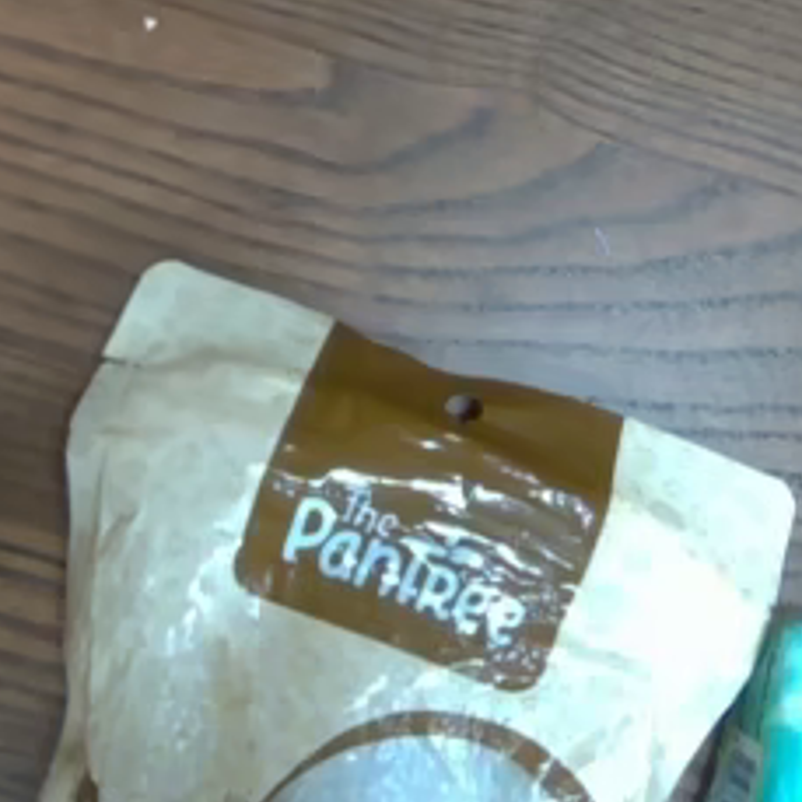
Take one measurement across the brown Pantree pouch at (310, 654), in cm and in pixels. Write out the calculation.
Real size: about 13.5 cm
Endpoints: (66, 573), (677, 777)
Size in the image = sqrt((677 - 66)^2 + (777 - 573)^2) = 644 px
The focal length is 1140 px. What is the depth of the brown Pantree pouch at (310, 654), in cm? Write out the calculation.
Distance from the camera = focal length * real size / size in the image = 1140 * 13.5 / 644 = 23.9 cm
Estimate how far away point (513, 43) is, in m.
0.28
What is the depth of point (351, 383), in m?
0.24
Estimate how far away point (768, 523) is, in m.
0.25
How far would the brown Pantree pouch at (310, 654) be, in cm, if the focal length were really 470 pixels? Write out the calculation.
Distance from the camera = focal length * real size / size in the image = 470 * 13.5 / 644 = 9.9 cm
